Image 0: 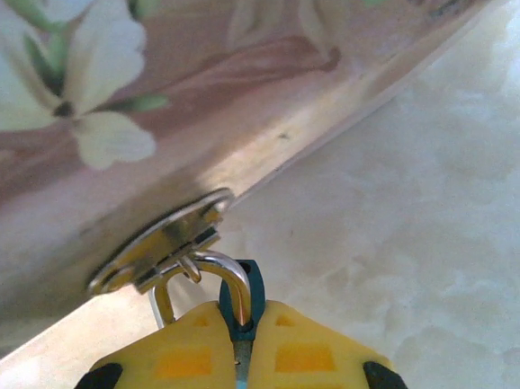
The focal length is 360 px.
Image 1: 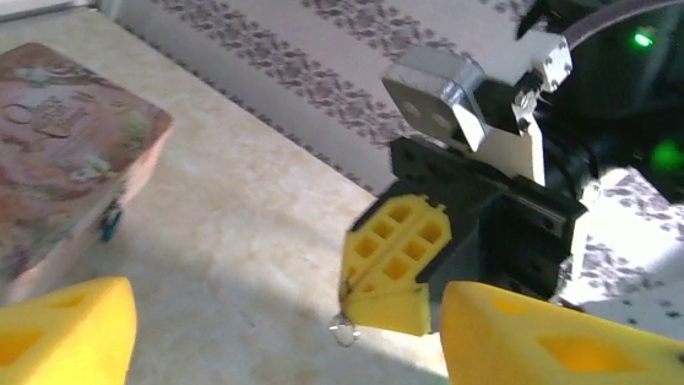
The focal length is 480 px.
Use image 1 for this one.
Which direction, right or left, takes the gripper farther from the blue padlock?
right
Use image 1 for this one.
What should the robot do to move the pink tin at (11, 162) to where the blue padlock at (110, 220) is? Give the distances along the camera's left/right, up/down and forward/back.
right: 6.1 cm, down: 5.5 cm, forward: 5.3 cm
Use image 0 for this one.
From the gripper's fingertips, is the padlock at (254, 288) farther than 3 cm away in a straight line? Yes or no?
no
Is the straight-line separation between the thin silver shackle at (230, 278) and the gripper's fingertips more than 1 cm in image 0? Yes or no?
yes
